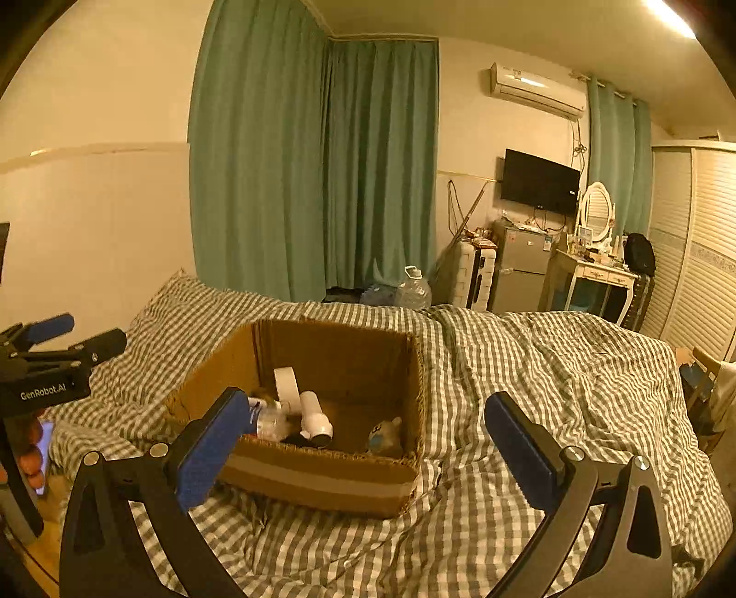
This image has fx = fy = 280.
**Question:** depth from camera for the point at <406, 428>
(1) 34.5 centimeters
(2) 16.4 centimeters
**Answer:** 1

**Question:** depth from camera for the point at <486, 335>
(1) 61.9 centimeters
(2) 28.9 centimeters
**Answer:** 1

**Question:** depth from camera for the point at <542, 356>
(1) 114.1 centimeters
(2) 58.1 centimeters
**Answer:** 2

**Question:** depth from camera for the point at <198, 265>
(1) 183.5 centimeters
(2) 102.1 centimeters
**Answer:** 2

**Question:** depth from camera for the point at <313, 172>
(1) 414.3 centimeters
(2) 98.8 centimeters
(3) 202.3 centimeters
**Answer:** 3

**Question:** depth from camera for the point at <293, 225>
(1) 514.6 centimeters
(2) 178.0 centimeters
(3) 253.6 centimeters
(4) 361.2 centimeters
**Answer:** 2

